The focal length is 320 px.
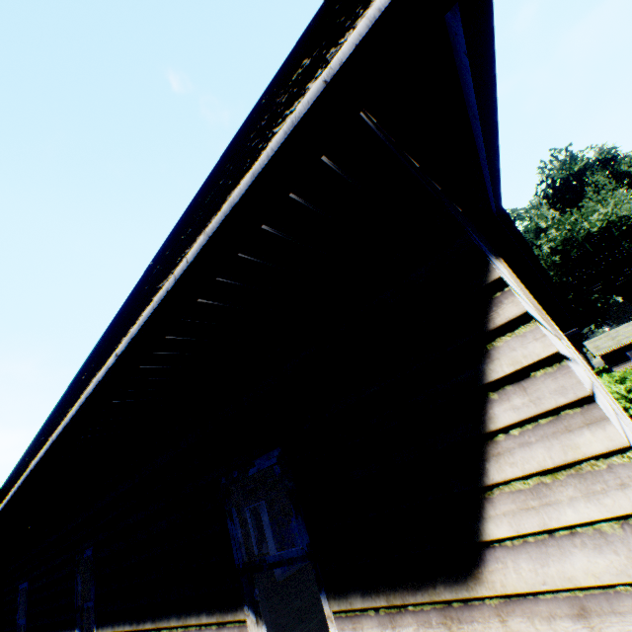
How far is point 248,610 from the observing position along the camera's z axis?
2.73m

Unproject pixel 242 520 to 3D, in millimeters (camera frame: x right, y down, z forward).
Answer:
(-723, 2015, 3107)

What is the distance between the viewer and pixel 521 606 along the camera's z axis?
1544 millimetres

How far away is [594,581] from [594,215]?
65369mm

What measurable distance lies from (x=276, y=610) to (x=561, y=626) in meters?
8.30

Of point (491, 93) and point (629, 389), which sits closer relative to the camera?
point (491, 93)

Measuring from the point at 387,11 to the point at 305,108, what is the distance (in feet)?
1.21

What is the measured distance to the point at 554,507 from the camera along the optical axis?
151 centimetres

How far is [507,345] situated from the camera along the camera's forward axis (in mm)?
1723

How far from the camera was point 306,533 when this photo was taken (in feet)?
7.95

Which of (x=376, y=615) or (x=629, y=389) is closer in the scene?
(x=376, y=615)

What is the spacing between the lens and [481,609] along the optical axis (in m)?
1.65

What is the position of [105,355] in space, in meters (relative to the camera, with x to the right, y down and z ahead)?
(-1.48, 0.28, 2.21)

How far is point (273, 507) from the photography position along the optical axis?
1095cm

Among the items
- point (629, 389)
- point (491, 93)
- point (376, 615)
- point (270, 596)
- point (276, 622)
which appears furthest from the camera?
point (629, 389)

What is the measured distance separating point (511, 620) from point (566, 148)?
3122 inches

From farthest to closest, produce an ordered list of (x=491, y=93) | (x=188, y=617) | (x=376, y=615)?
(x=188, y=617) → (x=376, y=615) → (x=491, y=93)

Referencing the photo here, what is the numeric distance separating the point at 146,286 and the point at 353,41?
1.51 meters

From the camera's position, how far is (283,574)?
9.95 meters

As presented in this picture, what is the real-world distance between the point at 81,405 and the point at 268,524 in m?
10.1

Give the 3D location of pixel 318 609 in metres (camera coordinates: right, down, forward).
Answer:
(0.05, 6.01, 6.46)

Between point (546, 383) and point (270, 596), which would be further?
point (270, 596)

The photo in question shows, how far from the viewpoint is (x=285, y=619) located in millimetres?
6637
